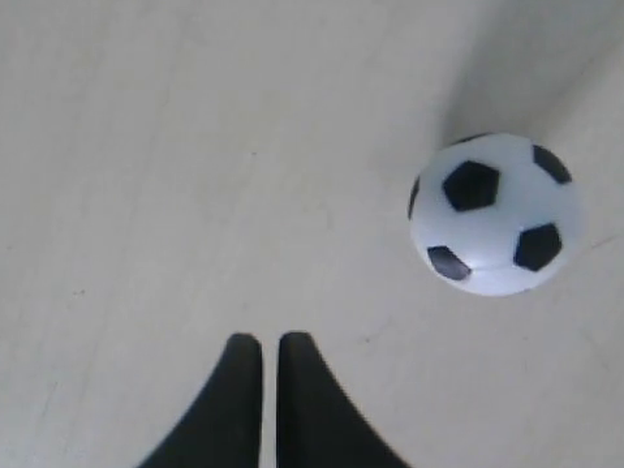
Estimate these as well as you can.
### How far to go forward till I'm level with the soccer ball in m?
0.018 m.

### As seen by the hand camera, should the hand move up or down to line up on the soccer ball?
Up.

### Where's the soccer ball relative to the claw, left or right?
Right.

